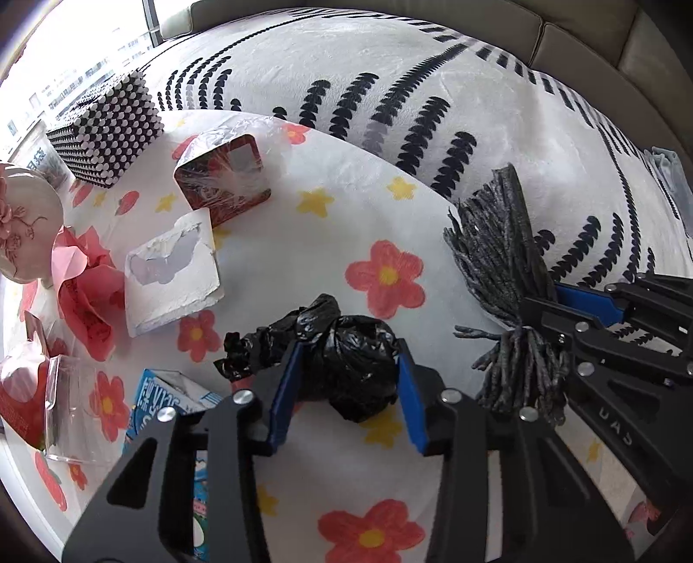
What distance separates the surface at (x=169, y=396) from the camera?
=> 3.8in
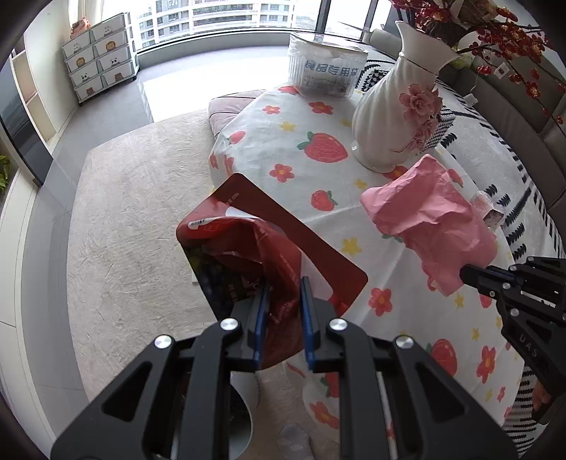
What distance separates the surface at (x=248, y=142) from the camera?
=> 12.9in
